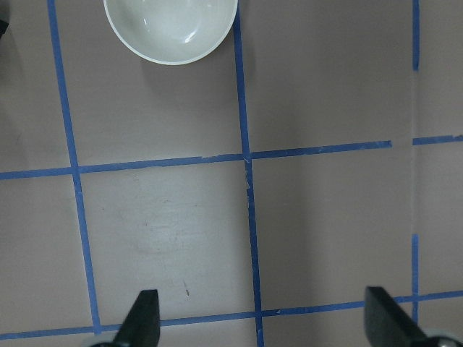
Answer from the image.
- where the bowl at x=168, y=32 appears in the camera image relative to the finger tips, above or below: Above.
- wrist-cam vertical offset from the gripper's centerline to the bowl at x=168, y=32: Up: 21 cm.
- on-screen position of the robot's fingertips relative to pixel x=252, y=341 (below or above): Above.
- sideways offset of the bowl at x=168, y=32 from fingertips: Left: 10 cm.
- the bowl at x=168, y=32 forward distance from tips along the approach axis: 31 cm.
